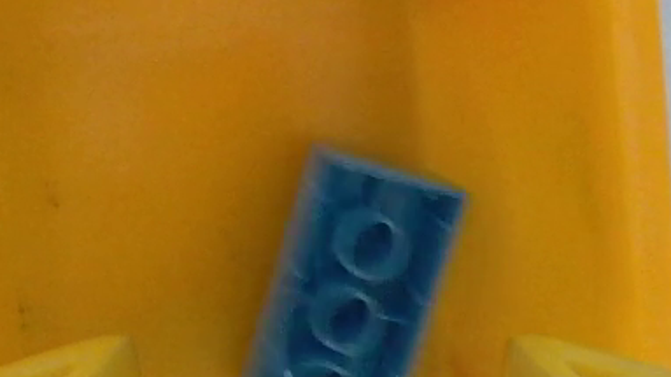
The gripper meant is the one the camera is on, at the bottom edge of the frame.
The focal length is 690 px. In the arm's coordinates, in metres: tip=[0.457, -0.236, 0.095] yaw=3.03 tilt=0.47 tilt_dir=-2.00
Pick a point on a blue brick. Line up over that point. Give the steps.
Blue brick: at (353, 309)
Going straight down, the gripper lands at: (289, 298)
Gap right in the picture: about 0.011 m
Gap up in the picture: about -0.003 m
Picture right, in the arm's axes = (cos(yaw), sin(yaw)) = (cos(3.03), sin(3.03)) = (-0.994, 0.111)
Picture up, in the arm's axes = (-sin(yaw), cos(yaw)) = (-0.111, -0.994)
Move = gap right * picture right + gap up * picture up = 0.011 * (-0.994, 0.111) + (-0.003) * (-0.111, -0.994) = (-0.011, 0.004) m
New position = tip + move = (0.457, -0.236) + (-0.011, 0.004) = (0.446, -0.232) m
Distance to move = sqrt((-0.011)^2 + 0.004^2) = 0.012 m
Lined up already (within 0.02 m)? 0.012 < 0.02, so yes
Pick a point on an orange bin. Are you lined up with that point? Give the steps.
Orange bin: at (519, 39)
Going straight down, the gripper lands at: (289, 298)
Gap right in the picture: about 0.034 m
Gap up in the picture: about 0.046 m
Picture right, in the arm's axes = (cos(yaw), sin(yaw)) = (cos(3.03), sin(3.03)) = (-0.994, 0.111)
Picture up, in the arm's axes = (-sin(yaw), cos(yaw)) = (-0.111, -0.994)
Move = gap right * picture right + gap up * picture up = 0.034 * (-0.994, 0.111) + 0.046 * (-0.111, -0.994) = (-0.039, -0.042) m
New position = tip + move = (0.457, -0.236) + (-0.039, -0.042) = (0.418, -0.278) m
Distance to move = sqrt((-0.039)^2 + (-0.042)^2) = 0.057 m
Lined up (within 0.02 m)? 0.057 >= 0.02, so no
